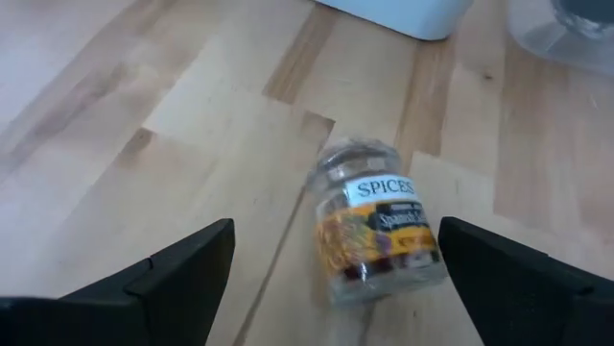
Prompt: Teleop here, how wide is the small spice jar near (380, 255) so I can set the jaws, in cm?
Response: 3.7 cm

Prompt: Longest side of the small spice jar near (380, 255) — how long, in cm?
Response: 5.5 cm

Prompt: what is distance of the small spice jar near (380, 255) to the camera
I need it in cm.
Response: 9.5 cm

